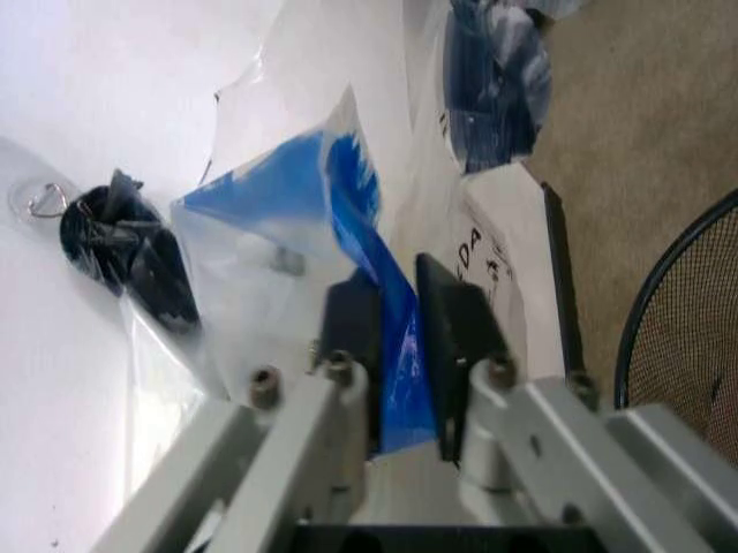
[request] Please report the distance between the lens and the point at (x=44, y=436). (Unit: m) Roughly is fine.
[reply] 0.20 m
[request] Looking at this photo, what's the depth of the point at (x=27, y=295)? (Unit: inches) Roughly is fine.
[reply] 9 in
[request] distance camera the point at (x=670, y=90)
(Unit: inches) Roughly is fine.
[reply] 26 in
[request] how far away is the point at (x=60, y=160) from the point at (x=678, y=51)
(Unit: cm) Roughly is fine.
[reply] 92 cm
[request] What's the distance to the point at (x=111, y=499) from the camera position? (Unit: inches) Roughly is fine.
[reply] 8 in
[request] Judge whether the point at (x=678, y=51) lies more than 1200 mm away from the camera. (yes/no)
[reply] No
